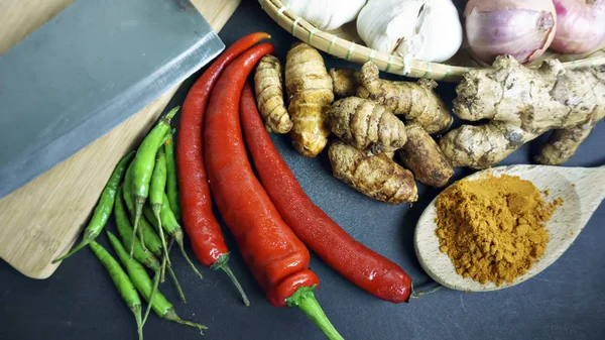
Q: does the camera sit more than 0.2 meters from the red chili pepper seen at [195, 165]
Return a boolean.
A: True
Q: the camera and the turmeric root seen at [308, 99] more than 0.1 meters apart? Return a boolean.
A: True
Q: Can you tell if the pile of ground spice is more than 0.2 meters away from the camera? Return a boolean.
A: True
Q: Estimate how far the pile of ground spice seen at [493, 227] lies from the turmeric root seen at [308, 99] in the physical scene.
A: 0.106 meters
